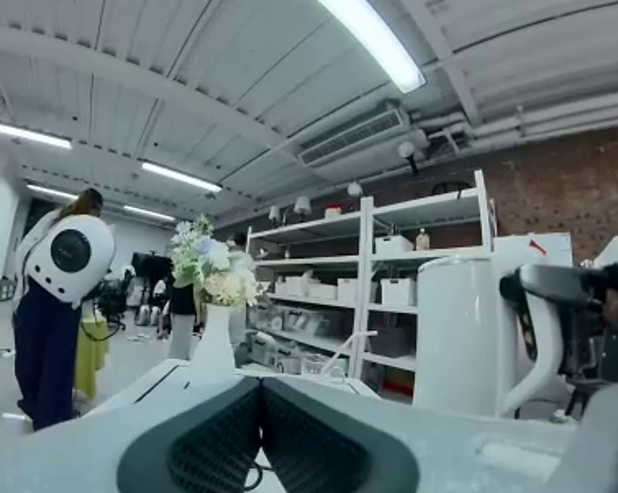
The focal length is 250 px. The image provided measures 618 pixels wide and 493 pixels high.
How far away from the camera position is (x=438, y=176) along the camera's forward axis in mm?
2640

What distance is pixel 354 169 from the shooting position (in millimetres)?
3197

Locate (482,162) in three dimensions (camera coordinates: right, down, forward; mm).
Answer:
(1808, -853, 2332)

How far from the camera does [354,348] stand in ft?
6.958

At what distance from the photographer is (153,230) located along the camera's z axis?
15.512 ft

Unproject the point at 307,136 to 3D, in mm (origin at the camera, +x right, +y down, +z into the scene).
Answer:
(9, -1349, 2940)

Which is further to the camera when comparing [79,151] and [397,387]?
[79,151]

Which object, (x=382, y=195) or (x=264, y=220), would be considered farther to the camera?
(x=264, y=220)

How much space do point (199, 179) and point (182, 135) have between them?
2.287 feet

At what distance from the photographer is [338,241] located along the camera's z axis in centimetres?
336.3

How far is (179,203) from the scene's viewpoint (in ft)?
15.688

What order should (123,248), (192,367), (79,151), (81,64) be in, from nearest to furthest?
(192,367), (81,64), (79,151), (123,248)

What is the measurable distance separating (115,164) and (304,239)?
11.270ft

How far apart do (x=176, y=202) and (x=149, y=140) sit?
6.783 feet

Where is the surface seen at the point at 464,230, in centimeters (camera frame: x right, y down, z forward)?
(153.6, -16.7, 233.0)

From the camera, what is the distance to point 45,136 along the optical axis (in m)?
1.862

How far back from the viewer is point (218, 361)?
1.538ft

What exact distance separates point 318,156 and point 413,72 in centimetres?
153.4

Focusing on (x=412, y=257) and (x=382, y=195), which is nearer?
(x=412, y=257)

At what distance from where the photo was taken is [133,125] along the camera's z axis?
99.12 inches

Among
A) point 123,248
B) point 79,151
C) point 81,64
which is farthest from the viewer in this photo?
point 123,248

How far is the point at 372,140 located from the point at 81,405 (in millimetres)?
3515

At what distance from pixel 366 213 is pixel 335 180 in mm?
1339
